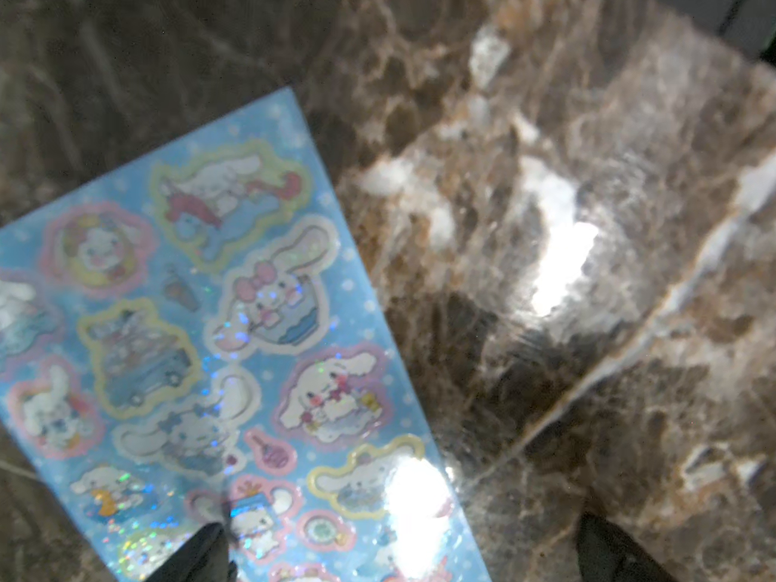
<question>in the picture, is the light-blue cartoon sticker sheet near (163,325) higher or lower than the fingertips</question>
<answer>The light-blue cartoon sticker sheet near (163,325) is higher in the picture.</answer>
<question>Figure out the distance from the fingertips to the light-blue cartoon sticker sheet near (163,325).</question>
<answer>Around 2.7 inches, I'd say.</answer>
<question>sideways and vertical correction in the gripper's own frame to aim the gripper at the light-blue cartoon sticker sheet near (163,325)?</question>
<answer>It's 1.9 inches left and 1.9 inches up.</answer>
